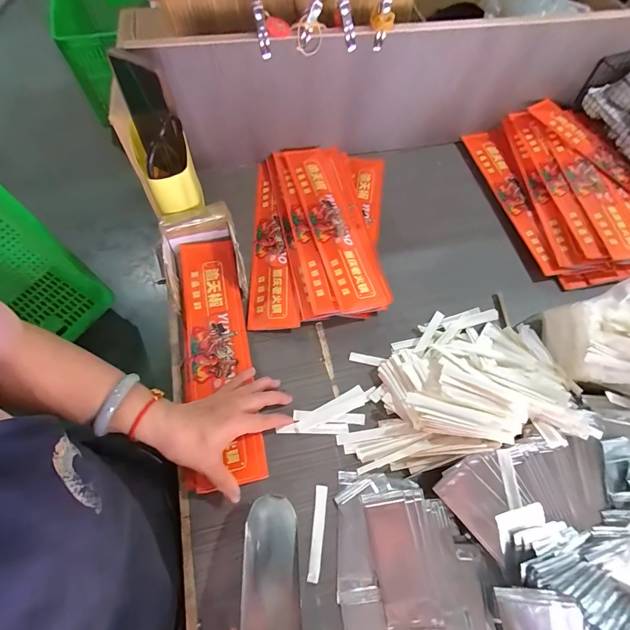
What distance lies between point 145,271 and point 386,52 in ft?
3.57

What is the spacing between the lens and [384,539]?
0.38m

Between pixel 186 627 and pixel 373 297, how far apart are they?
0.42 metres

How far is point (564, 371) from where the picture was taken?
1.419ft

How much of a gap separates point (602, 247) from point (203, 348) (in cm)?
60.9

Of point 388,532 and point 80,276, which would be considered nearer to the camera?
point 388,532

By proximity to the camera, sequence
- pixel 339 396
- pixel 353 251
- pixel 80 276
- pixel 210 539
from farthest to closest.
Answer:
pixel 80 276 → pixel 353 251 → pixel 339 396 → pixel 210 539

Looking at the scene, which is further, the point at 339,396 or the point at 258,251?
the point at 258,251

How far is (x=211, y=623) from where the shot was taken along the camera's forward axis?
1.151 ft

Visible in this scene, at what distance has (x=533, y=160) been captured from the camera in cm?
62.4

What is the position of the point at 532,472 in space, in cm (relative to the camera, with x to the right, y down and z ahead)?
(23.3, 17.0, 37.3)

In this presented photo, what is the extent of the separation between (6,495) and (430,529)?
0.37 m

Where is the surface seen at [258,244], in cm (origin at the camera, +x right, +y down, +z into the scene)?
(-9.2, -11.4, 55.9)

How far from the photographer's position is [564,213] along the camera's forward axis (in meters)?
0.56

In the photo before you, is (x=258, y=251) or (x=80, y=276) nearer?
(x=258, y=251)

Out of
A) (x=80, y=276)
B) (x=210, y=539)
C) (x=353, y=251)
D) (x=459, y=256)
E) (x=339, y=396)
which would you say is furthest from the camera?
(x=80, y=276)

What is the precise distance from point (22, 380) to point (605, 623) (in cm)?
55.3

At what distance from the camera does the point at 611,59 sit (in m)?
0.62

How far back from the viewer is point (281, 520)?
37.3cm

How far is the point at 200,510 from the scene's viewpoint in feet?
1.29

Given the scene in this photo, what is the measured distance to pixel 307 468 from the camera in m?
0.42

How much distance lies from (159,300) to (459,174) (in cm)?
102.7

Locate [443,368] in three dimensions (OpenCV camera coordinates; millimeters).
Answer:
(159, 66, 429)
